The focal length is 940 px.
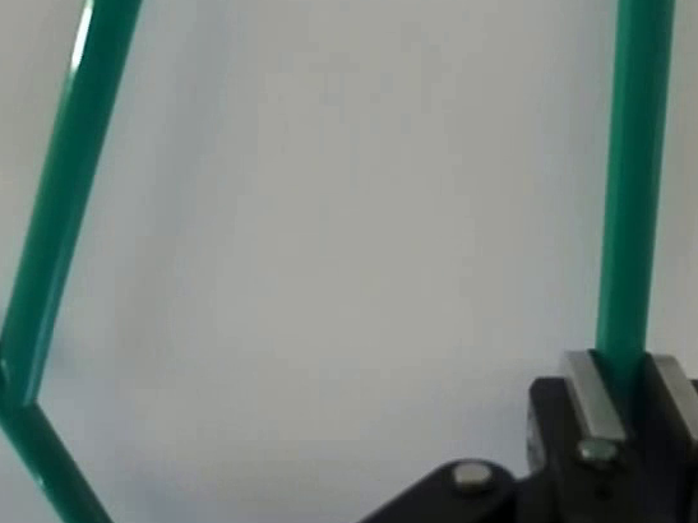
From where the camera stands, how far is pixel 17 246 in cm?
20.1

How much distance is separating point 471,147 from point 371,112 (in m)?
0.020

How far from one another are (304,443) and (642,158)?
98 millimetres

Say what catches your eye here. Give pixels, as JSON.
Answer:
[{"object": "green coat hanger", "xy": [641, 105]}]

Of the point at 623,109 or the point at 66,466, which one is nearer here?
the point at 623,109

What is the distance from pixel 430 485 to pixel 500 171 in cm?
7.8

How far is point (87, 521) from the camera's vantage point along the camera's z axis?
0.209 m

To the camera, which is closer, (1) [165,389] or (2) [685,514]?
(2) [685,514]

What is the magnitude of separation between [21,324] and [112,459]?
0.130 feet

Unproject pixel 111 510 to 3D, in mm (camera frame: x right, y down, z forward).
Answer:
(-54, 58, 223)

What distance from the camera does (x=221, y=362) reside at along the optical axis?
0.204 metres

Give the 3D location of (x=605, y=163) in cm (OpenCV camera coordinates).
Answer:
(4.8, -1.9, 17.4)

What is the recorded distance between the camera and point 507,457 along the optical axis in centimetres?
20.1

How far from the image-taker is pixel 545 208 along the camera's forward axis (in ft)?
0.587

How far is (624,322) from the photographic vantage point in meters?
0.166

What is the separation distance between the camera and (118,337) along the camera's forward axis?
0.675ft

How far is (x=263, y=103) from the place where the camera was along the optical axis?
18.1 cm
